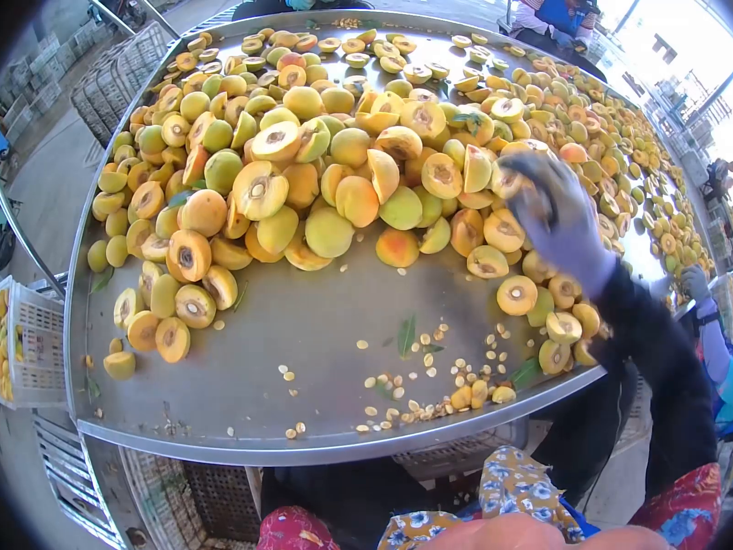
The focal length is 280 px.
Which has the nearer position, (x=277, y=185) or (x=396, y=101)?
(x=277, y=185)

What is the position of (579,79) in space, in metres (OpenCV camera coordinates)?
(0.919, -0.858, 0.724)

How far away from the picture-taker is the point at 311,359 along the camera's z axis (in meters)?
0.343

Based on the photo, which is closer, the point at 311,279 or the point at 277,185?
the point at 277,185

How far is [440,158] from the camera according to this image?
34.1 centimetres

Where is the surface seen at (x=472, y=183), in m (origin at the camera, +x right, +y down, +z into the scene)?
(0.136, -0.117, 0.328)

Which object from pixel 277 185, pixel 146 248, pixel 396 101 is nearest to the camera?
pixel 277 185

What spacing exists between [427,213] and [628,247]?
2.069ft

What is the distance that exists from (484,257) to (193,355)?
431mm

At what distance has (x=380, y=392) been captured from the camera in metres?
0.339

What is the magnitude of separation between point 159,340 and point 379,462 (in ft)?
1.285

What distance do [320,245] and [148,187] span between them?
0.325m

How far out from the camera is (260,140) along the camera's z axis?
0.291m

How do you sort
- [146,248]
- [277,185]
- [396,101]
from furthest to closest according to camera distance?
1. [396,101]
2. [146,248]
3. [277,185]

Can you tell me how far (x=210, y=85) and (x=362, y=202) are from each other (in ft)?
1.363

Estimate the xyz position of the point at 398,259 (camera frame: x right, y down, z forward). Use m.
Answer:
(0.044, -0.021, 0.380)

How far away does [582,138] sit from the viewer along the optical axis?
502mm

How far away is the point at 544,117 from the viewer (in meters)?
0.466

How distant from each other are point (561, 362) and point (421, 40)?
0.937 m

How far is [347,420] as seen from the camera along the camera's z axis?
324 millimetres

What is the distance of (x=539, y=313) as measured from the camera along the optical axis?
38.5 centimetres

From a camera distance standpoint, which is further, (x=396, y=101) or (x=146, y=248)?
(x=396, y=101)

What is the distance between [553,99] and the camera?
52.4 cm
